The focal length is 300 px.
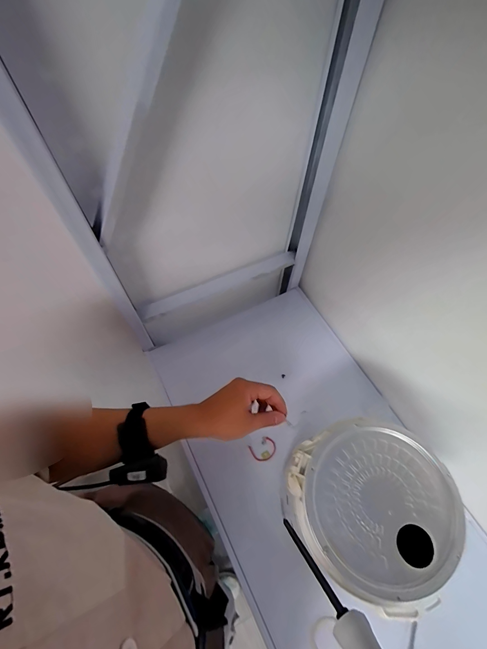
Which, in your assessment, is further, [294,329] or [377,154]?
[294,329]

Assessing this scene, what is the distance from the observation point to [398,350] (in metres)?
0.599

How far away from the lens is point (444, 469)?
0.371m

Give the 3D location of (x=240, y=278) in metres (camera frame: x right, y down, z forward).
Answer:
(-0.007, -0.102, 0.668)

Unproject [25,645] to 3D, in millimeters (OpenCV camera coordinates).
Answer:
(-129, 190, 170)

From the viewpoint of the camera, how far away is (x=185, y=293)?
0.629 meters

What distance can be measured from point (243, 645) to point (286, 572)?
3.689 ft

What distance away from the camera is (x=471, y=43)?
36.4 cm

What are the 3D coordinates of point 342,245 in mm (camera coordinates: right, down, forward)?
(199, -157, 602)

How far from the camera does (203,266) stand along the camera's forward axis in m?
0.582

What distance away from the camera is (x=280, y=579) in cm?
47.6

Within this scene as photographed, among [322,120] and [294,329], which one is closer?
[322,120]

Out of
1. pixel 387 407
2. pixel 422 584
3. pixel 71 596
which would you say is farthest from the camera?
pixel 387 407

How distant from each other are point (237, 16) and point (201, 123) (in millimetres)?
98

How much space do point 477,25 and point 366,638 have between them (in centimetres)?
60.5

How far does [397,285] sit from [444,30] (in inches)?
14.00

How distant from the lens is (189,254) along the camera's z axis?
21.01 inches

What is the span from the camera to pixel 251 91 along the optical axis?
37.4cm

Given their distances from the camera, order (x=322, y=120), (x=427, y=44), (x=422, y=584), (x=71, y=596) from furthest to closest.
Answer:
1. (x=322, y=120)
2. (x=427, y=44)
3. (x=422, y=584)
4. (x=71, y=596)

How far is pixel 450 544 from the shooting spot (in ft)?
1.079

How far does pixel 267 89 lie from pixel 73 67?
0.215 metres

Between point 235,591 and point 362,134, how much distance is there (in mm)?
1583

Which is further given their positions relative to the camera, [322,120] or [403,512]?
[322,120]
